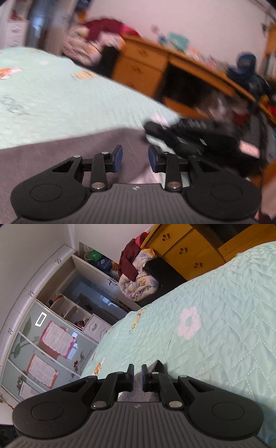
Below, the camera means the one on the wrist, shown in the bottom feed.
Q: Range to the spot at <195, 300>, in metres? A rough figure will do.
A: around 0.19 m
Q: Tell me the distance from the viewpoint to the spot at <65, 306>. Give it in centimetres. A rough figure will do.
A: around 233 cm
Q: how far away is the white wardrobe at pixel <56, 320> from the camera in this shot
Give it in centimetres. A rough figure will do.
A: around 193 cm
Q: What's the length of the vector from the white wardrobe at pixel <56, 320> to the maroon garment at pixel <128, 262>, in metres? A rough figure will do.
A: around 1.67 m
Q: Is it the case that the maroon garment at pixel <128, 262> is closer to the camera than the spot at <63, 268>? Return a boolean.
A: true
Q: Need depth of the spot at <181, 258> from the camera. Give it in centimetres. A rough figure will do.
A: around 78 cm
